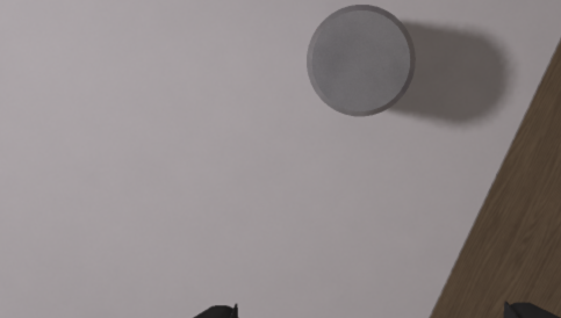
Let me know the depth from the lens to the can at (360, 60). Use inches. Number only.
14.4
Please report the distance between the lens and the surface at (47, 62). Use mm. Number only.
509
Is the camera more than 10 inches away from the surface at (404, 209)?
yes
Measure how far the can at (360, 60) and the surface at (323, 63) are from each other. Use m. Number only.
0.025
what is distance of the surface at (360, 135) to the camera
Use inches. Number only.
19.1
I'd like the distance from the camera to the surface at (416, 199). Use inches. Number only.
19.3
